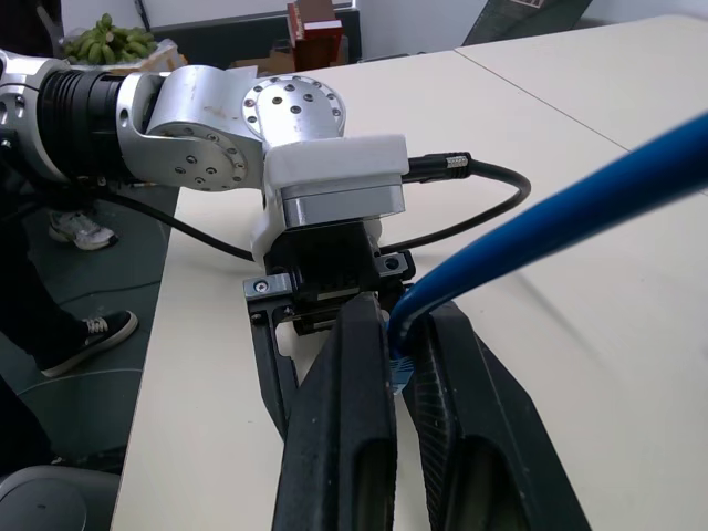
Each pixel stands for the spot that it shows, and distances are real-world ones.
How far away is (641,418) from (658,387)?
21 mm

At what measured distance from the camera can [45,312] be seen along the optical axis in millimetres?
1051

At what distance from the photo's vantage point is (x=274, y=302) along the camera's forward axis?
180 millimetres

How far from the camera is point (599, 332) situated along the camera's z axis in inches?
9.00

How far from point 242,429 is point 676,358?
0.21 metres

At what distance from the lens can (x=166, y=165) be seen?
22.3cm

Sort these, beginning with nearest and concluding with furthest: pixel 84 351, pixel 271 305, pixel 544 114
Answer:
1. pixel 271 305
2. pixel 544 114
3. pixel 84 351

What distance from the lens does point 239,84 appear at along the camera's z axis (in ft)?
0.70

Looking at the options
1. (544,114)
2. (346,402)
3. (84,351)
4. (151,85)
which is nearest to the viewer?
(346,402)

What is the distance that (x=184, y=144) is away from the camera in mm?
210

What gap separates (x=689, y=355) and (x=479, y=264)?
22.1 cm

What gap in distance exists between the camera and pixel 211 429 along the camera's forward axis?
0.21 metres

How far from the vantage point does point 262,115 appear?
0.20m

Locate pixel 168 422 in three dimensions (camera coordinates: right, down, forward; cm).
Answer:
(-8.8, 7.7, 21.3)

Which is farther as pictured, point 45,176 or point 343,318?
point 45,176

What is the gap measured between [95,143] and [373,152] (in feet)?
0.52

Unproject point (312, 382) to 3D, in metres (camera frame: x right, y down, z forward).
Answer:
(-0.006, 0.018, 0.069)

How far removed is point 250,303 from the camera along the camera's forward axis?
17.9 centimetres

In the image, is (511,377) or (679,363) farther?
(679,363)

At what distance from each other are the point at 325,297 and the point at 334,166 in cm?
5.9

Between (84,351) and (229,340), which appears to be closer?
(229,340)

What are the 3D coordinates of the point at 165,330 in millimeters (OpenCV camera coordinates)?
(-109, 39, 261)

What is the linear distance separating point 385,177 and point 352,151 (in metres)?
0.01
